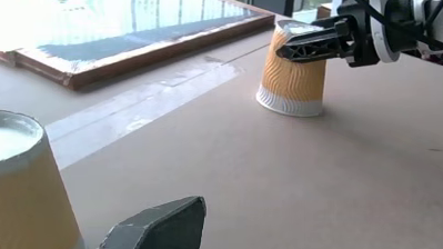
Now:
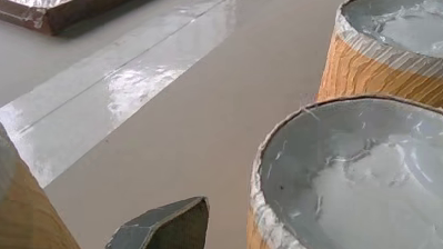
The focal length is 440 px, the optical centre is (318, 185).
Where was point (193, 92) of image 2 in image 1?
[153, 134]
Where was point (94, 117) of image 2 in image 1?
[89, 141]
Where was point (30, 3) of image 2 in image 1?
[63, 69]
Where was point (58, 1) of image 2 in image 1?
[81, 69]
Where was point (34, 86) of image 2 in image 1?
[57, 120]
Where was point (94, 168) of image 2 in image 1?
[82, 168]
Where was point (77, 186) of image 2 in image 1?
[70, 175]
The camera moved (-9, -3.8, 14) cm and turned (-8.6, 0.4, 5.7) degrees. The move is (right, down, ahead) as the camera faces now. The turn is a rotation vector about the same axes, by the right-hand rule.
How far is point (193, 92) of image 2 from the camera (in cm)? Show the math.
Match in image 1: (153, 134)
Lens distortion: small
Without the rotation = (153, 134) rotated by (8.6, -0.4, -5.7) degrees = (137, 83)
Disparity in x = 137 - 193 = -56 px
Pixels from centre = 137 - 318 = -181 px
Depth = (focal length · move right - pixels from centre · move ahead) / disparity = (440 · (-9) - (-181) · 14) / (-56) = (-3960 - (-2534)) / (-56) = -1426 / (-56) = 25.5 cm
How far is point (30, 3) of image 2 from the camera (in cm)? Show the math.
Match in image 1: (63, 69)
Lens distortion: too large to triangulate
Depth ≈ 28.6 cm
